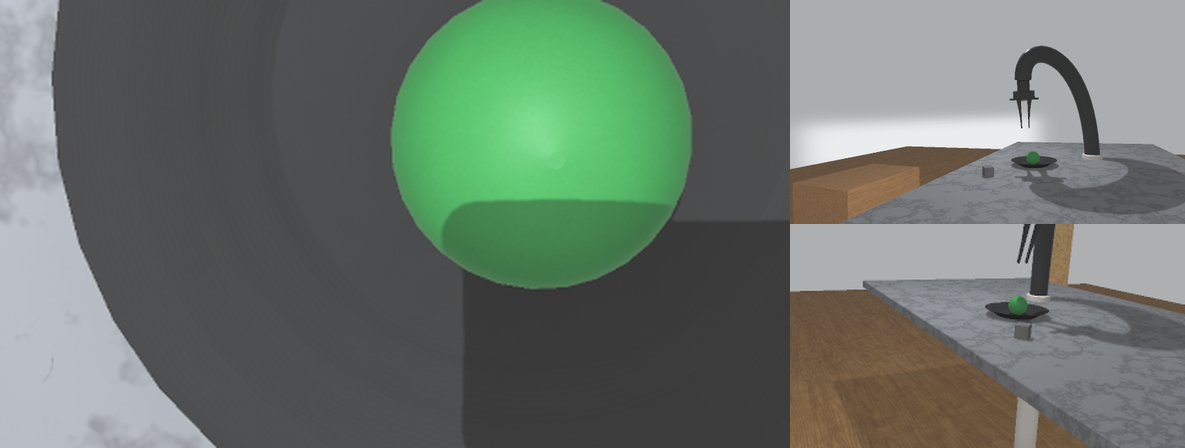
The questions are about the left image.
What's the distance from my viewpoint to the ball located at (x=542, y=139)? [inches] 8.6 inches
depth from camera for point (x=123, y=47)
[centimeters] 26.0 centimeters
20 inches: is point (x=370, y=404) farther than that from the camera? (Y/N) N
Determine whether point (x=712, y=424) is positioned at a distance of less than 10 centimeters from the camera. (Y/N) N
